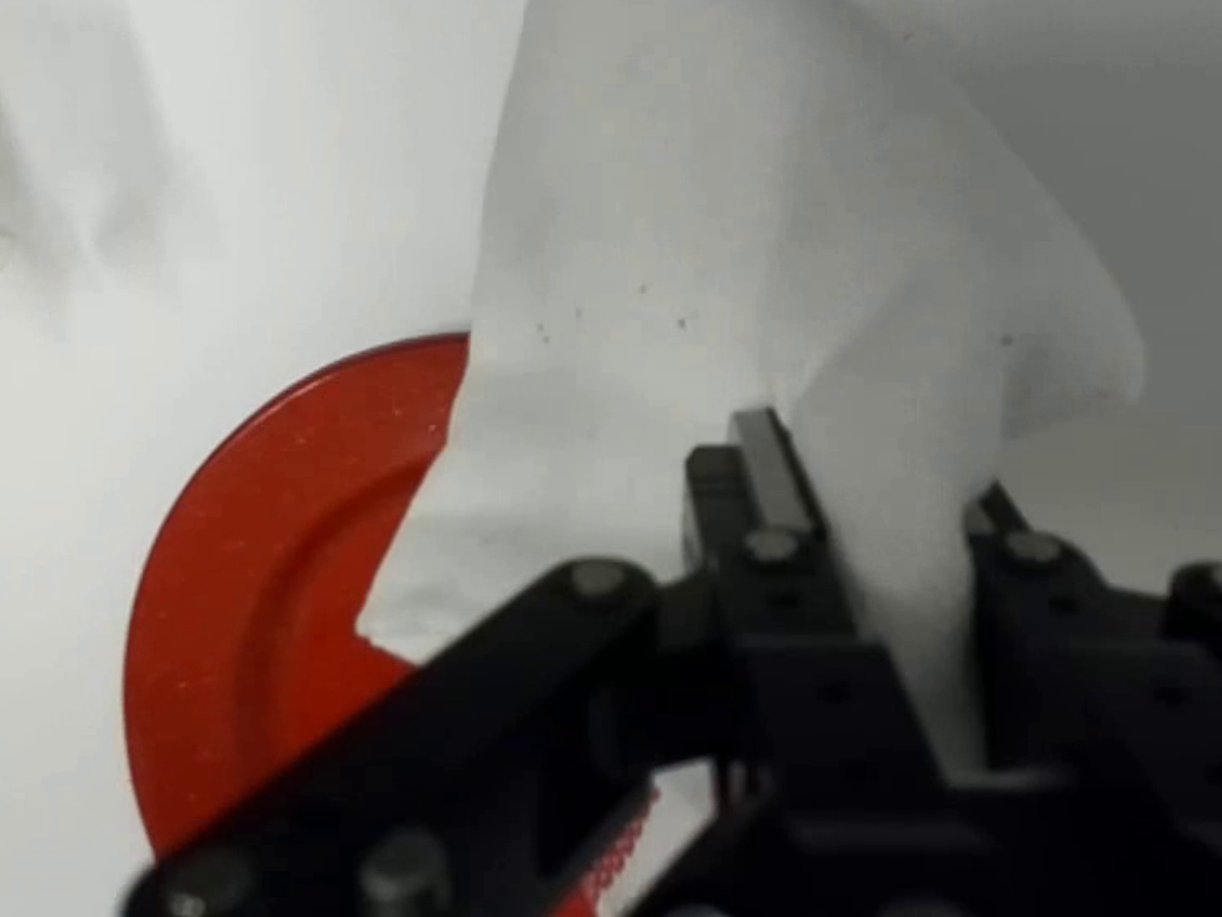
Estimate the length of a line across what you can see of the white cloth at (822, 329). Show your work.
Real size ≈ 9.9 cm
Edge pixels: (482, 237), (1101, 406)
Apparent size = √((1101 - 482)² + (406 - 237)²) = 642 px
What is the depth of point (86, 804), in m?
0.45
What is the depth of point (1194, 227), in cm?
30.6
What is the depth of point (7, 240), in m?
0.37
